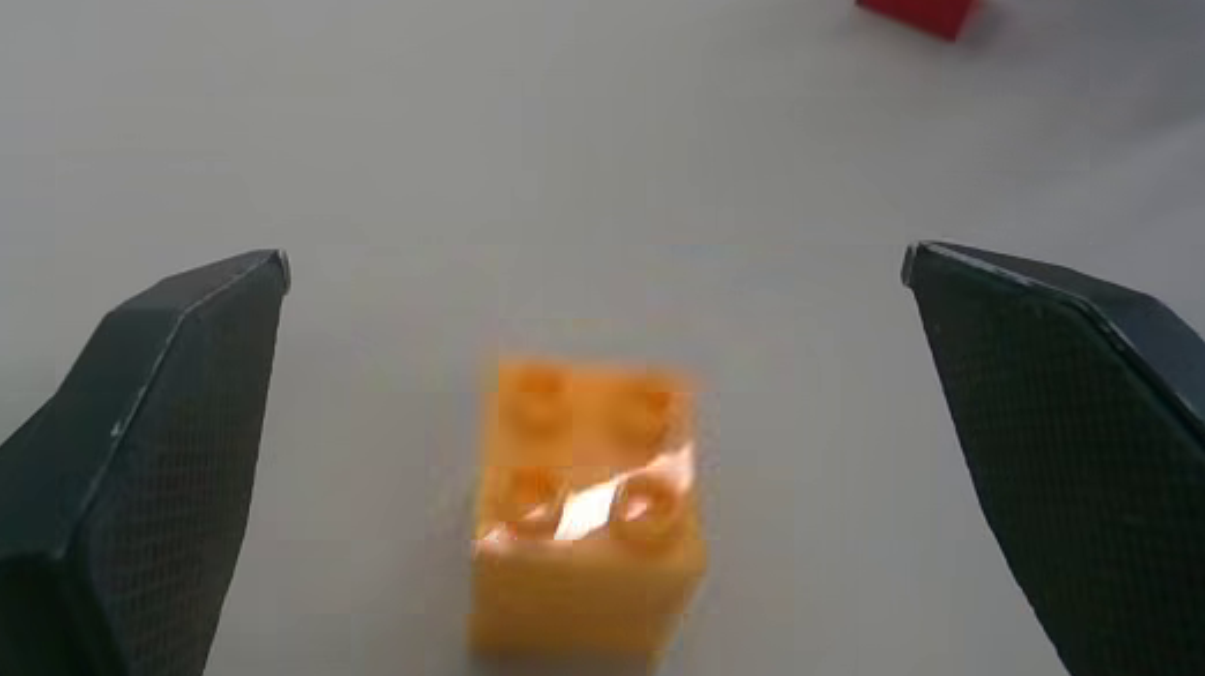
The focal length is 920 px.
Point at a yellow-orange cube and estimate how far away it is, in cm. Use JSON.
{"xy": [587, 531], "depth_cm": 12.5}
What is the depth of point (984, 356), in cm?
8.5
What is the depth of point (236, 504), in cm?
7.9
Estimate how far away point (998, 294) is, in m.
0.083
